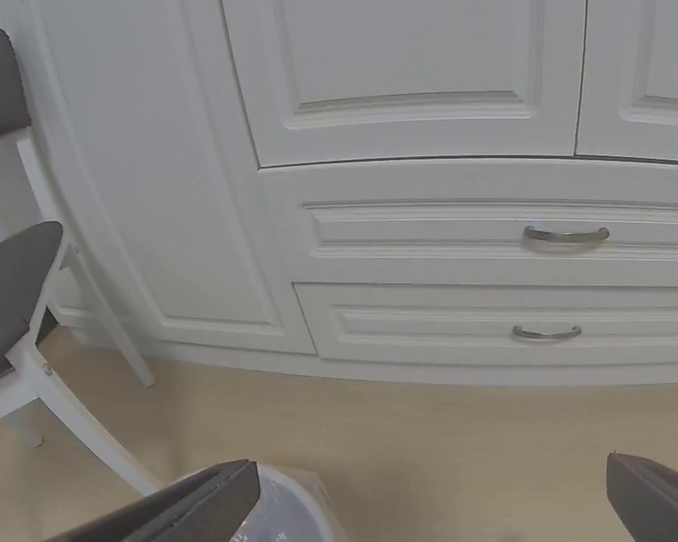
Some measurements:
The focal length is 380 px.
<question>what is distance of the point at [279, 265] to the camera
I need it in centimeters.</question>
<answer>Roughly 59.9 cm from the viewpoint.</answer>
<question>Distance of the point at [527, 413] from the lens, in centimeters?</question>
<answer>It's 59.1 cm away.</answer>
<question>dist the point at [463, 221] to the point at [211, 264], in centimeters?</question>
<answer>Just about 42.1 cm.</answer>
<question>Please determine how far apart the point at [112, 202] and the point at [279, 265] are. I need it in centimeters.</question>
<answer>About 32.7 cm.</answer>
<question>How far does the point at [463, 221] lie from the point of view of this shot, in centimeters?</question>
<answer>45.1 cm or so.</answer>
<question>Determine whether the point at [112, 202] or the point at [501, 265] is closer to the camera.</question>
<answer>The point at [501, 265] is closest.</answer>
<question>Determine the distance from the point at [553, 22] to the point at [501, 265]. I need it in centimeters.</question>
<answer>30.2 cm</answer>
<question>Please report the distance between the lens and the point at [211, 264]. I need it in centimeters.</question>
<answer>Depth: 64.6 cm.</answer>
